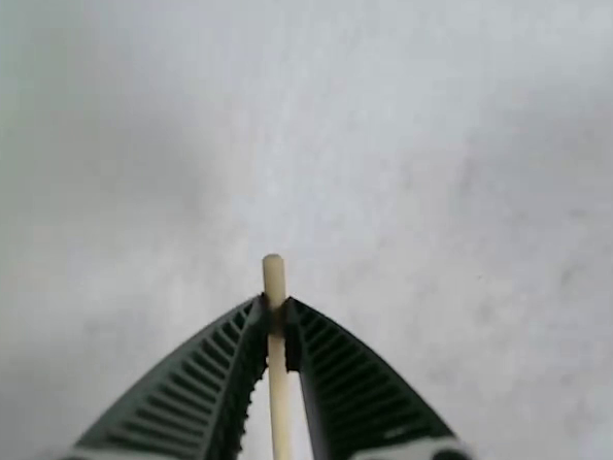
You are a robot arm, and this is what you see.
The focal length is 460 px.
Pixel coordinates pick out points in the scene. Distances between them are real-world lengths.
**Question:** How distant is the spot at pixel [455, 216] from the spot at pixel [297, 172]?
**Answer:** roughly 2.7 in

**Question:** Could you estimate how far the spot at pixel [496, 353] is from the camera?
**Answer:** roughly 7.6 in

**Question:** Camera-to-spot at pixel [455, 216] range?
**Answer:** roughly 7.6 in

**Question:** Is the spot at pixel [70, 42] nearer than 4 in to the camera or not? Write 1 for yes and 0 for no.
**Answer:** 0

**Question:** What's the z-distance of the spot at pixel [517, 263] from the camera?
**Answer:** roughly 7.6 in

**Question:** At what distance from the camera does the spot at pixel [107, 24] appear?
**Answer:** roughly 7.5 in

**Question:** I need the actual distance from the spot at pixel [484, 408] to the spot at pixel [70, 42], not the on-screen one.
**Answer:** roughly 8.9 in

